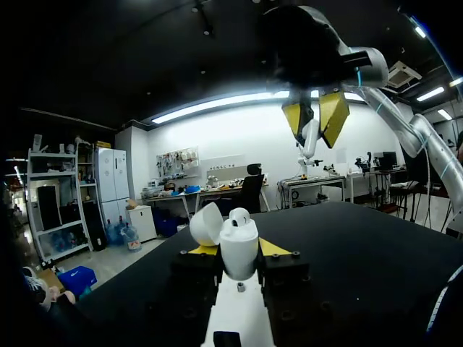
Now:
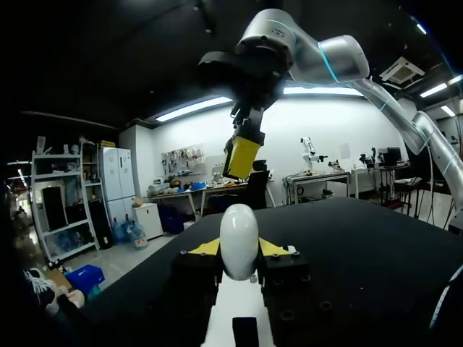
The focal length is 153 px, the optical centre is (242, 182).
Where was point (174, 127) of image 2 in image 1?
[170, 129]
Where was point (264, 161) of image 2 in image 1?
[259, 165]
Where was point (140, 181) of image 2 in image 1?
[135, 183]
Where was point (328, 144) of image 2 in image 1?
[324, 149]
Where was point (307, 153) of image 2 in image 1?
[303, 157]
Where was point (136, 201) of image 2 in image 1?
[130, 203]
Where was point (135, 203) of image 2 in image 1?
[129, 205]
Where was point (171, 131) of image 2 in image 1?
[166, 134]
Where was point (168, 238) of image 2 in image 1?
[161, 241]
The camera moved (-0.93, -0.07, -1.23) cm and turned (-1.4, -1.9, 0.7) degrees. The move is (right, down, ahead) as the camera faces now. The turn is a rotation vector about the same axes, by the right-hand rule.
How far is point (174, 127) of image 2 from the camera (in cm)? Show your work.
Same point in image 1: (170, 129)
Lens distortion: too large to triangulate
Estimated depth ≈ 339.3 cm
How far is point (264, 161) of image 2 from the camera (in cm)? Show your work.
Same point in image 1: (259, 165)
Lens distortion: small
Corrected for the turn = (259, 165) rotated by (1.4, 1.9, -0.7) degrees = (264, 161)
Parallax in x = 264 - 264 = 0 px, too small to triangulate
Estimated depth ≈ 210.5 cm
